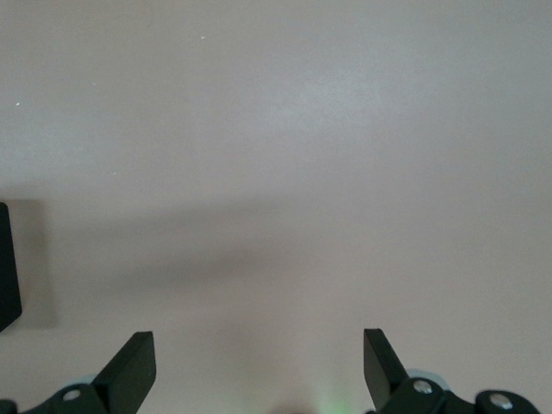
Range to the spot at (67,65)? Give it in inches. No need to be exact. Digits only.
24
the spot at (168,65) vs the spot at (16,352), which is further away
spot at (16,352)
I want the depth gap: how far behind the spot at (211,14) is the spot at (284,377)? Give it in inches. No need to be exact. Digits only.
5
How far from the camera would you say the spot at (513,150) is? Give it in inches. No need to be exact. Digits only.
24
